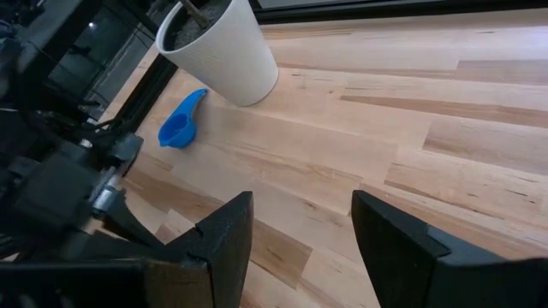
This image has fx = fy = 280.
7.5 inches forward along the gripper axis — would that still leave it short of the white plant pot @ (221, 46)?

yes

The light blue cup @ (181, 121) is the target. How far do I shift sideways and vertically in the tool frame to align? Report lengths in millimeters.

175 millimeters to the left, 56 millimeters down

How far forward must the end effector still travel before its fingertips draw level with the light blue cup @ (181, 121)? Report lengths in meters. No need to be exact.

about 0.36 meters

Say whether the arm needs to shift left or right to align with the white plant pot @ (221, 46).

left

